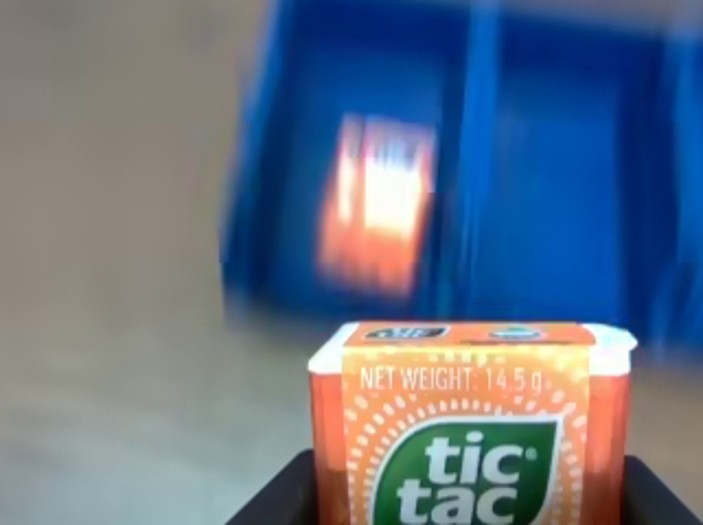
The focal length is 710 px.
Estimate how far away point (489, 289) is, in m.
0.360
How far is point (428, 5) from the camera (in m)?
0.345
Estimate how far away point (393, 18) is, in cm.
35.9
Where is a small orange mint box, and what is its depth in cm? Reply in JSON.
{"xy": [467, 410], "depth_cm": 7.7}
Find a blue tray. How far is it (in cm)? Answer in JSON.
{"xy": [662, 200], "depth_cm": 32.9}
